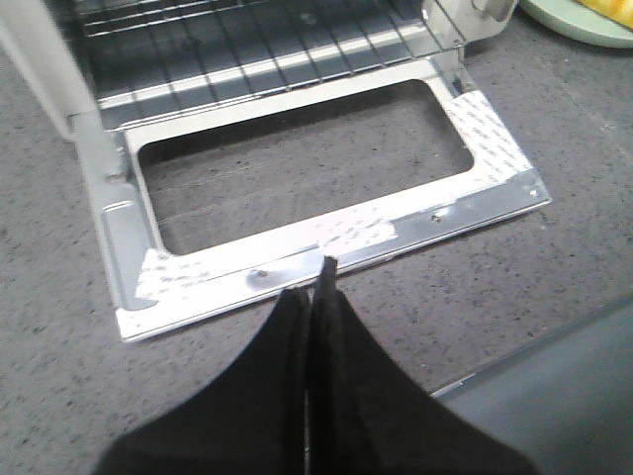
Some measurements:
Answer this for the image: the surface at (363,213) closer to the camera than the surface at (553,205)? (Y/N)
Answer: Y
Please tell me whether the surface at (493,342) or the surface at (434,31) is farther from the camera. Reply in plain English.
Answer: Probably the surface at (434,31).
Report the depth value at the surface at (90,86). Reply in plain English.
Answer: Its depth is about 32.1 cm.
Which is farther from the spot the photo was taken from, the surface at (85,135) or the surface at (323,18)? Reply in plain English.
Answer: That would be the surface at (323,18).
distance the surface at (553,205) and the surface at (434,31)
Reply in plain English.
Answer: They're about 16.3 cm apart.
